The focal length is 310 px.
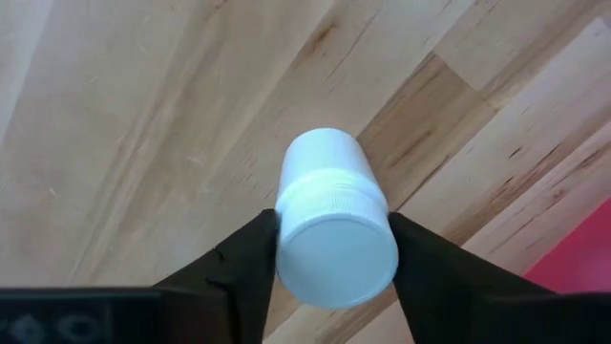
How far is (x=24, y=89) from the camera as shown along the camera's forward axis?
5.34 inches

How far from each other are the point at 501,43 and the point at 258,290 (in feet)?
0.45

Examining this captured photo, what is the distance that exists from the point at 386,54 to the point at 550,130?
8.7 centimetres

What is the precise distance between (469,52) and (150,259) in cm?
19.2

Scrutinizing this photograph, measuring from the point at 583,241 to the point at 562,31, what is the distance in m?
0.11

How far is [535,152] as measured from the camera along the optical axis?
14.8 cm

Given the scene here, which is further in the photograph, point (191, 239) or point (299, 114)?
point (191, 239)

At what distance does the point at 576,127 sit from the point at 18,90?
0.26m

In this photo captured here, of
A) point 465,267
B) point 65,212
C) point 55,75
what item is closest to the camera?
point 465,267

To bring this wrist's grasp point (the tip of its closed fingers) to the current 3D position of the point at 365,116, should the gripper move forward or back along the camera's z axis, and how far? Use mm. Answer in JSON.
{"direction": "forward", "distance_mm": 32}

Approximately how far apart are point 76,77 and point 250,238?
0.12 metres

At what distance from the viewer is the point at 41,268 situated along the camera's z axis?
6.99 inches

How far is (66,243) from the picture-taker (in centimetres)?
17.0

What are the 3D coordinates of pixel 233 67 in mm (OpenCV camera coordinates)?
(-32, -46, 132)

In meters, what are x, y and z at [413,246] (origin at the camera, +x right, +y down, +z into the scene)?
(0.028, 0.019, 0.083)

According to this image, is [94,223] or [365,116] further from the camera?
[94,223]

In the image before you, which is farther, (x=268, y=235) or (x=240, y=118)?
(x=240, y=118)

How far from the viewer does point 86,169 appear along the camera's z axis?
15.2cm

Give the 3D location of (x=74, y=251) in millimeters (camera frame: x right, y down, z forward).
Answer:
(-132, 44, 173)

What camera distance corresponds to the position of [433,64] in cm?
13.2

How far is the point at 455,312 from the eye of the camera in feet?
0.21

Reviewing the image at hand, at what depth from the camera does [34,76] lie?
0.13 metres

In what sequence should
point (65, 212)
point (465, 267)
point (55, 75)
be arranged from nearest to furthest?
point (465, 267) < point (55, 75) < point (65, 212)

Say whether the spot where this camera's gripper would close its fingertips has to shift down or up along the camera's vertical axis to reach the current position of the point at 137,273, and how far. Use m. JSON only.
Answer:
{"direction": "down", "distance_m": 0.039}

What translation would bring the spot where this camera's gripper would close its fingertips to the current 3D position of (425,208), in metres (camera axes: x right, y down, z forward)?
(0.051, -0.001, 0.052)

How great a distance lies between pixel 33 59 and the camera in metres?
0.13

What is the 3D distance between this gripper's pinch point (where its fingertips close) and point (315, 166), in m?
0.02
